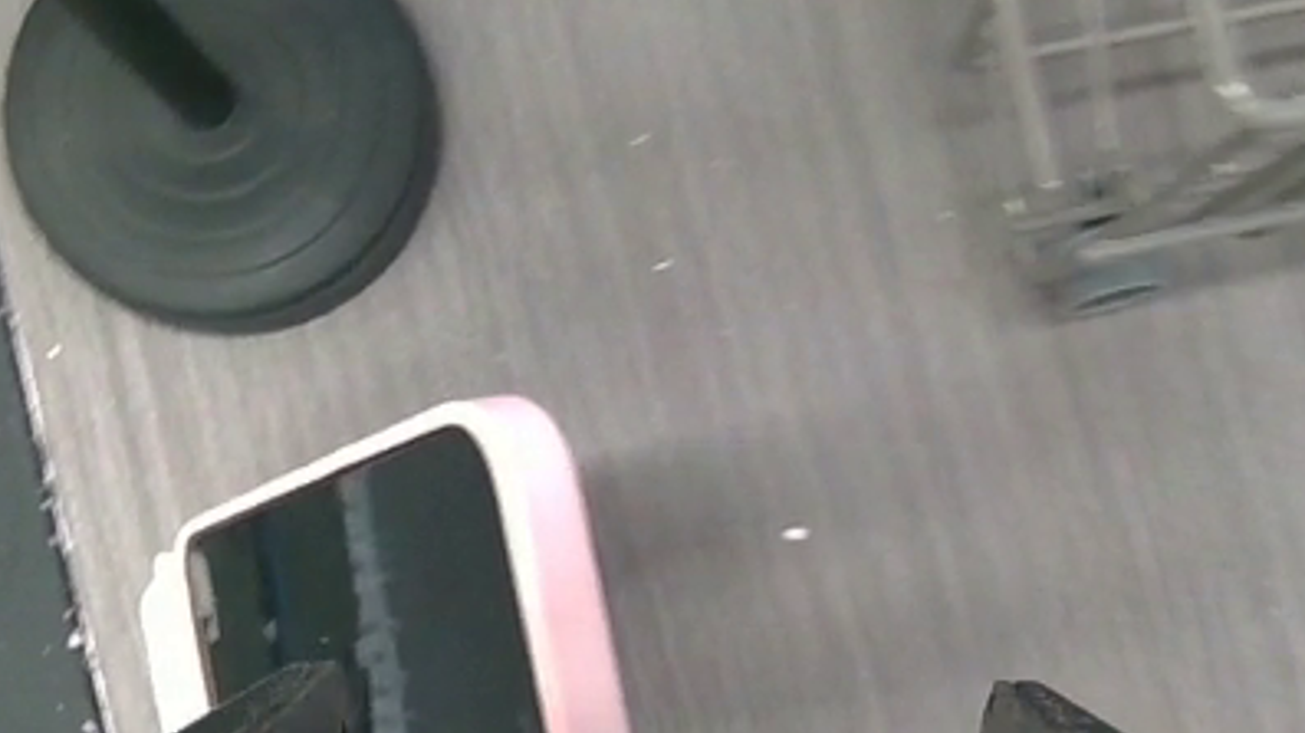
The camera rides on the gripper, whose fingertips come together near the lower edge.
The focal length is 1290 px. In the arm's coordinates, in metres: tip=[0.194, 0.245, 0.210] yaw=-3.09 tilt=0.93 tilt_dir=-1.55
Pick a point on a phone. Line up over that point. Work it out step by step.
Phone: pixel (425, 557)
Spot straight below the gripper: (634, 653)
Gap right in the image ≈ -0.032 m
Gap up in the image ≈ 0.018 m
Image right, in the arm's axes = (cos(yaw), sin(yaw)) = (cos(-3.09), sin(-3.09)) = (-0.999, -0.052)
Image up, in the arm's axes = (-sin(yaw), cos(yaw)) = (0.052, -0.999)
Move = gap right × image right + gap up × image up = -0.032 × (-0.999, -0.052) + 0.018 × (0.052, -0.999) = (0.033, -0.016) m
Target = tip + move = (0.194, 0.245) + (0.033, -0.016) = (0.227, 0.229) m
Length of the move = √(0.033² + (-0.016)²) = 0.037 m
Already lined up (within 0.02 m)? 0.037 ≥ 0.02, so no
